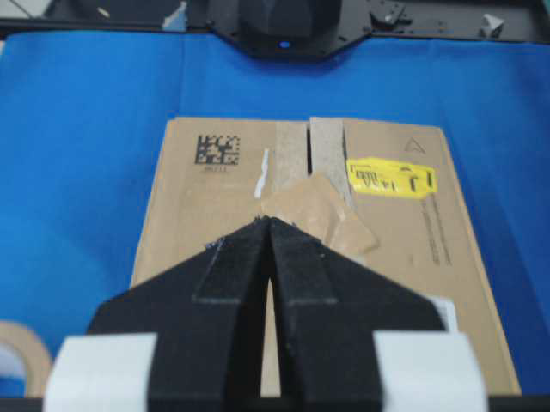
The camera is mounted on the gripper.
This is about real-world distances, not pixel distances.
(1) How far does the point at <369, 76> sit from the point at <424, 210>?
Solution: 32.3 cm
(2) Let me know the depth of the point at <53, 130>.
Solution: 55.7 cm
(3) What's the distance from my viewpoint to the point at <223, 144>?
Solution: 39.5 cm
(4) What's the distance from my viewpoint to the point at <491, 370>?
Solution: 28.8 cm
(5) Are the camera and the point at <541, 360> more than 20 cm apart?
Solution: yep
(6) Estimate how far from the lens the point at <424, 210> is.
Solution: 36.3 cm
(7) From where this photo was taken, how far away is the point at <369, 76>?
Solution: 64.5 cm
